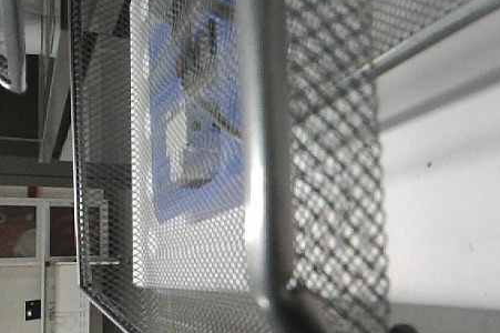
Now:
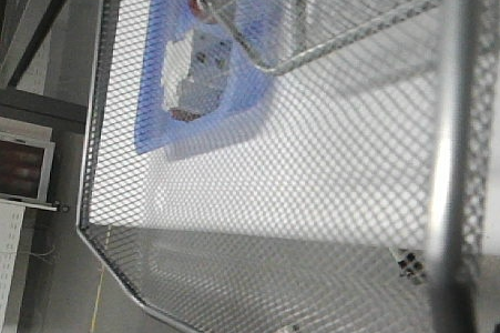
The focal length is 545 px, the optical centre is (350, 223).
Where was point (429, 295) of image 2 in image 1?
moved
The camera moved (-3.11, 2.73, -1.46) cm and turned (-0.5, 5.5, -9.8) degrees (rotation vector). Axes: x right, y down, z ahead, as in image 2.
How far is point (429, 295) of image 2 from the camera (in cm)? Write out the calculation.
Match in image 1: it moved, so can't triangulate
Depth by eye ≈ 8.8 cm
